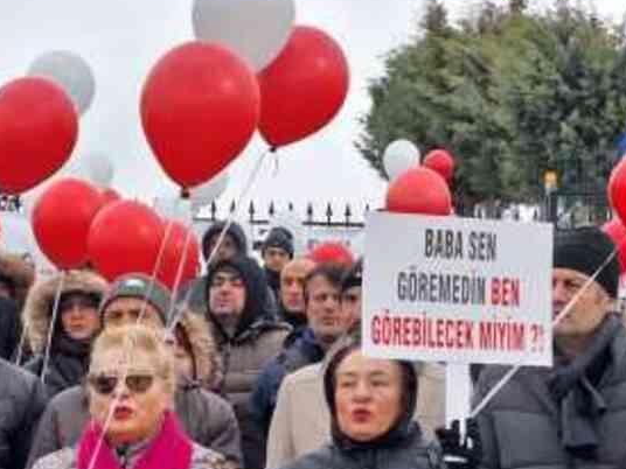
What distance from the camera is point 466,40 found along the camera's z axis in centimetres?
3636

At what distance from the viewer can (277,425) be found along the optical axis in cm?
530

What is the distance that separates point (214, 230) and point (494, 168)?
64.7 feet

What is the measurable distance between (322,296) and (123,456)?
6.41 feet

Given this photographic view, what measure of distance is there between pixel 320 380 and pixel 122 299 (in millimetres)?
724

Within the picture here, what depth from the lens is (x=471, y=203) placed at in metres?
28.2

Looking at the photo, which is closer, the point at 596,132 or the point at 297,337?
the point at 297,337

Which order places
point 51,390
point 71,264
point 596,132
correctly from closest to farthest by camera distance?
point 51,390, point 71,264, point 596,132

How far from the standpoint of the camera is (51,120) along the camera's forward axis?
6.01 meters

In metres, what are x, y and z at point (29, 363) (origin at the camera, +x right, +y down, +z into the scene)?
(-1.06, 0.49, 6.02)

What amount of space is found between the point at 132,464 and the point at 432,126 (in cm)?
3001

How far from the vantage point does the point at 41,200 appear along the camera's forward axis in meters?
6.96

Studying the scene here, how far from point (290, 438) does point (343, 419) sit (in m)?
1.12

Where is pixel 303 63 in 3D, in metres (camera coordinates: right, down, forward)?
(-0.03, -0.56, 5.30)

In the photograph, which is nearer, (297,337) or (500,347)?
(500,347)

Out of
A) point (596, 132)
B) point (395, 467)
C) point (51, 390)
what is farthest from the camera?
point (596, 132)

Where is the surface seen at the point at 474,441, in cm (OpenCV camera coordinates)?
(41, 53, 404)

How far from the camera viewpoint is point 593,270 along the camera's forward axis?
4.73 meters

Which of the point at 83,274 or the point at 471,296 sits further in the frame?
the point at 83,274

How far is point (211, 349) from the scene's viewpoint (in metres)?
5.41

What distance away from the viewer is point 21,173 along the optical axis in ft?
19.8

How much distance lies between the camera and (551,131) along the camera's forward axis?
79.6ft

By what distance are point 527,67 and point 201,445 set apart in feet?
66.2
